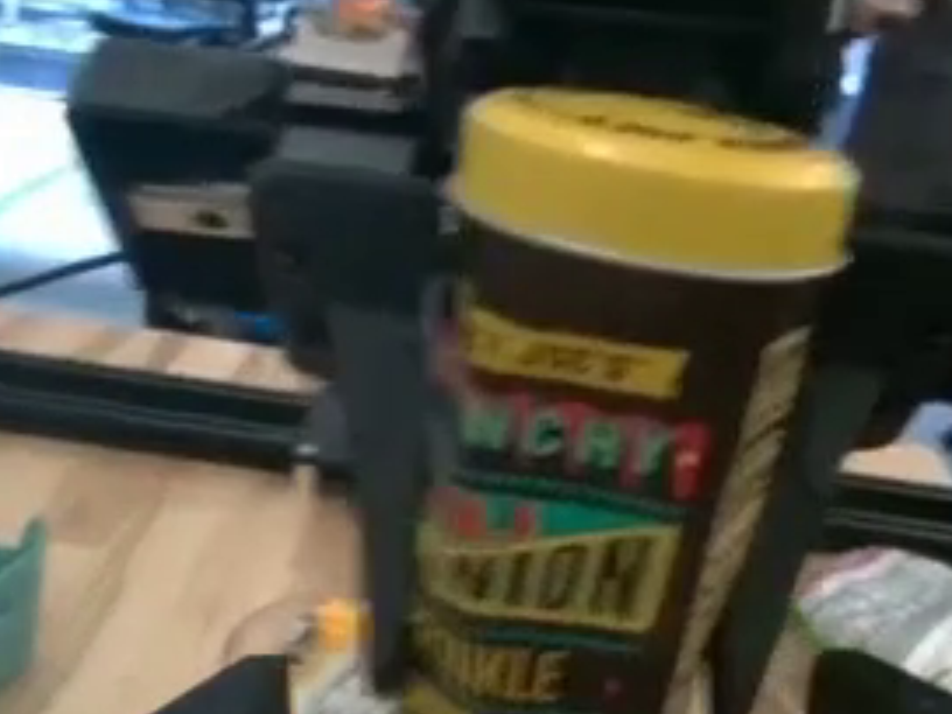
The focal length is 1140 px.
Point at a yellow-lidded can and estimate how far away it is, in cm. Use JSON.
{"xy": [656, 208], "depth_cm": 12.1}
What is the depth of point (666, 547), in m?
0.144
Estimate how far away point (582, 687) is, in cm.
15.4
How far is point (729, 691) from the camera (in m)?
0.162
